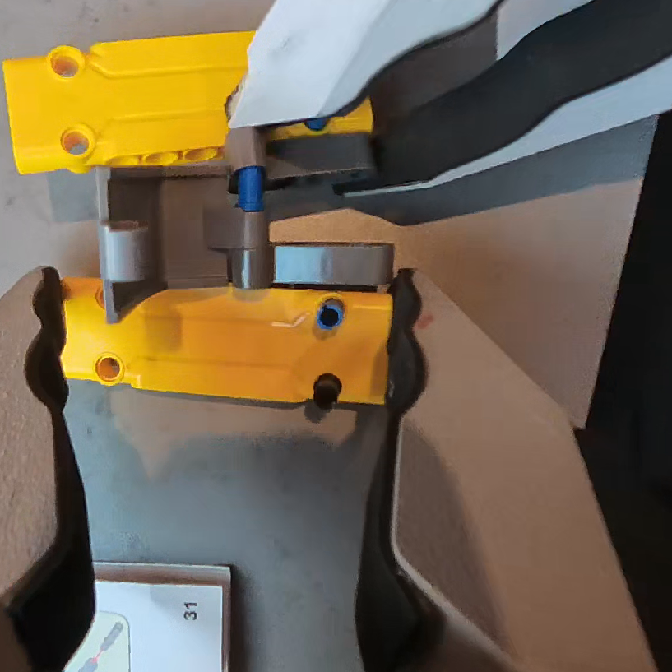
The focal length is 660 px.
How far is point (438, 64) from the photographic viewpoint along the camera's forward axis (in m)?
0.16

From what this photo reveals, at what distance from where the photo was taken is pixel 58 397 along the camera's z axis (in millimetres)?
103

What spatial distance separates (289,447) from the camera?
15.4 cm

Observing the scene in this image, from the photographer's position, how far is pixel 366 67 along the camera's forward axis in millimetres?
104

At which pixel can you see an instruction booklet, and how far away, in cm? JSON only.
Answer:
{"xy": [167, 632], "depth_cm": 14.7}

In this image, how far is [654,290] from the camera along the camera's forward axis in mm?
274

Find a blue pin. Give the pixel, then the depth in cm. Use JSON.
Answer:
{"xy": [248, 187], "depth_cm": 12.8}

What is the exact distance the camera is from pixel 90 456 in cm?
14.9
